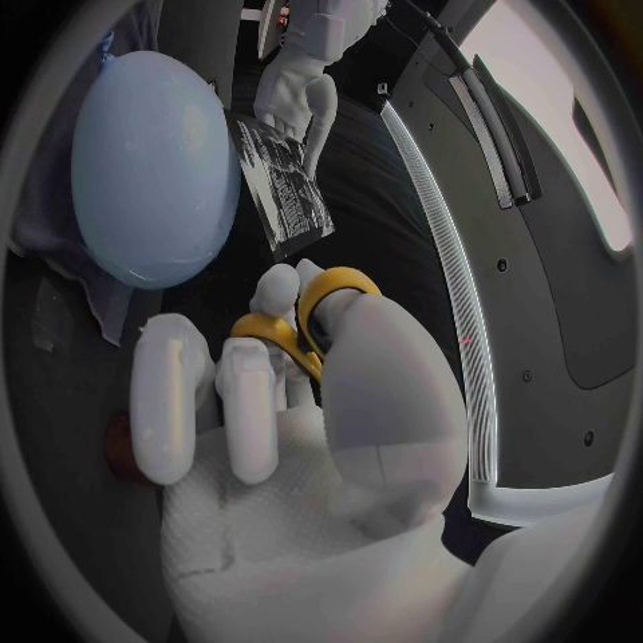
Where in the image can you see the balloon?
[154,166]

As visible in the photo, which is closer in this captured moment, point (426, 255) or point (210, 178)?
point (210, 178)

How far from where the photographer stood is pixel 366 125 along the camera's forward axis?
1.592 meters

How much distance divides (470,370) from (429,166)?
155.9 cm

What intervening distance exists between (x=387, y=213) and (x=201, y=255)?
1342 mm

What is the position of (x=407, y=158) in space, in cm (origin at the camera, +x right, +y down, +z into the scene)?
(104.6, -147.9, 158.7)

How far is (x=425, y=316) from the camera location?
3.467 feet

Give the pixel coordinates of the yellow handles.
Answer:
(310, 310)

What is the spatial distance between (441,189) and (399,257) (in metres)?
0.878

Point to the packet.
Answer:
(277, 181)

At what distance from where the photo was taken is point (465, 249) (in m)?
1.091

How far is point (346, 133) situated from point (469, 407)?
2.113 meters

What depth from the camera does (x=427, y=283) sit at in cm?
116.5

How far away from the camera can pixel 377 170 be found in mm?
1304

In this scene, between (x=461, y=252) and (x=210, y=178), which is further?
(x=461, y=252)

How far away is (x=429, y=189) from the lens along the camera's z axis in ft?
4.506

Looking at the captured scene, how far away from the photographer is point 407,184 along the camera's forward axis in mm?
1495

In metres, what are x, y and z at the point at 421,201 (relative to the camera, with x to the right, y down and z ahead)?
(1.046, -0.949, 1.471)

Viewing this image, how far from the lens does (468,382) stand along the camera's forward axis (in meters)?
1.035

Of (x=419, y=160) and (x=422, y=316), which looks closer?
(x=422, y=316)
